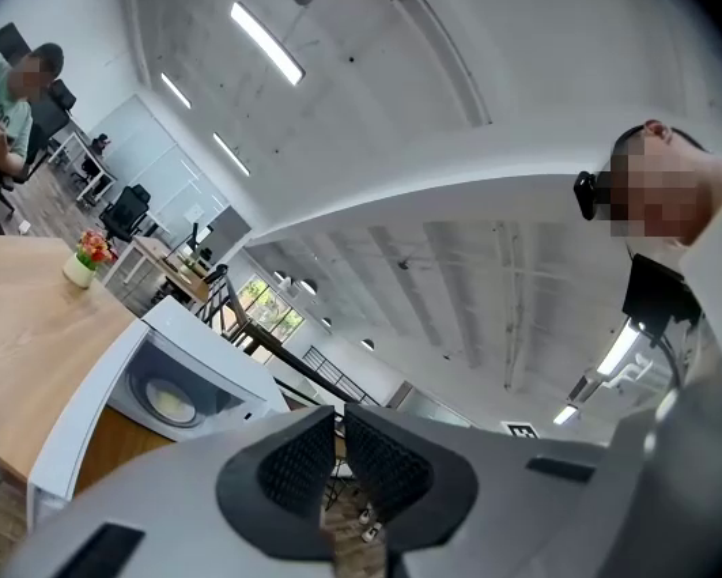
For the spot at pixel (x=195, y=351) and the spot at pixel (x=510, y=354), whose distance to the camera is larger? I'd go with the spot at pixel (x=510, y=354).
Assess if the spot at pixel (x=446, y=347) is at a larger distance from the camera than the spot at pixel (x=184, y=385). yes
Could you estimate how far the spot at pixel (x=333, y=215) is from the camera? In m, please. About 1.83 m.
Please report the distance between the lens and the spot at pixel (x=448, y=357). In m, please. It's roughly 5.51 m from the lens.
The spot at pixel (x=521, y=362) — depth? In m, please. That's 3.58 m.
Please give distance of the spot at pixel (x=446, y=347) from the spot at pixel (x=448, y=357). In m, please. About 0.34 m, straight-line.
